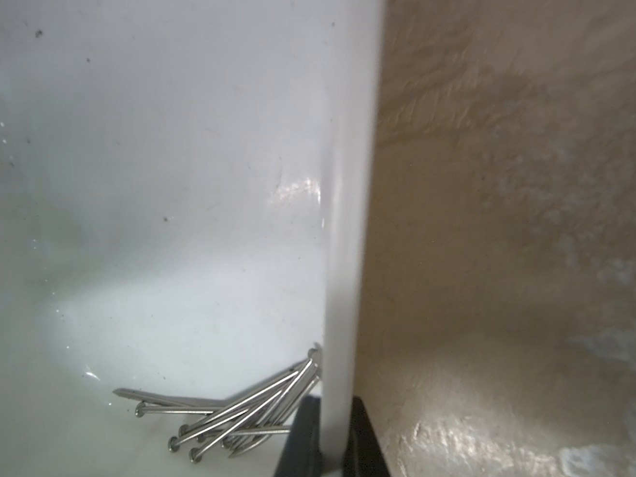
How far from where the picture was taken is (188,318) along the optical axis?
161mm

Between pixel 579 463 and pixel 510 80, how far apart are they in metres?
0.122

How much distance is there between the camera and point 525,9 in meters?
0.109

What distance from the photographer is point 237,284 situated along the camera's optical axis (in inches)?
5.86

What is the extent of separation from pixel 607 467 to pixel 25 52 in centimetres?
27.6

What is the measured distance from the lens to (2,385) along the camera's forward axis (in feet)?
0.518

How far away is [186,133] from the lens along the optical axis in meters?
0.141

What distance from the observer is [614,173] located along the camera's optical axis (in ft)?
0.319

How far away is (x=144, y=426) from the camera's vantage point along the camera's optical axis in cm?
16.5

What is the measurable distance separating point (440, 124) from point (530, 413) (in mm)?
103

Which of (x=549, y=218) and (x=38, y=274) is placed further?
(x=38, y=274)

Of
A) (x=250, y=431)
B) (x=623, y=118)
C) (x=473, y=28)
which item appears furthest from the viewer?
(x=250, y=431)

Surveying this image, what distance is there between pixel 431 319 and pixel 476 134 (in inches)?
2.69

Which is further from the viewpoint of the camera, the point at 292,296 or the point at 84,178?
the point at 84,178

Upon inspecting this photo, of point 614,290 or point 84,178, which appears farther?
point 84,178

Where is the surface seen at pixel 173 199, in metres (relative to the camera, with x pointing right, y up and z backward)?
(-0.065, 0.016, -0.150)

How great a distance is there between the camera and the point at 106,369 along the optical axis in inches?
6.98

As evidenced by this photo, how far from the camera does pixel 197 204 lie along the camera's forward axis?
0.147m

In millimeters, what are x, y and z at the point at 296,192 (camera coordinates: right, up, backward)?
(-9, 18, -136)

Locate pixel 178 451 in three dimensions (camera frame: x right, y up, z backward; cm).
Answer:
(-6.5, -9.2, -15.6)

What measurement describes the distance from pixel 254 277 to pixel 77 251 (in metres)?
0.100

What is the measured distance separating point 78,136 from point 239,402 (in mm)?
141

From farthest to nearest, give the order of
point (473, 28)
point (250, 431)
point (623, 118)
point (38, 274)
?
point (38, 274) → point (250, 431) → point (473, 28) → point (623, 118)
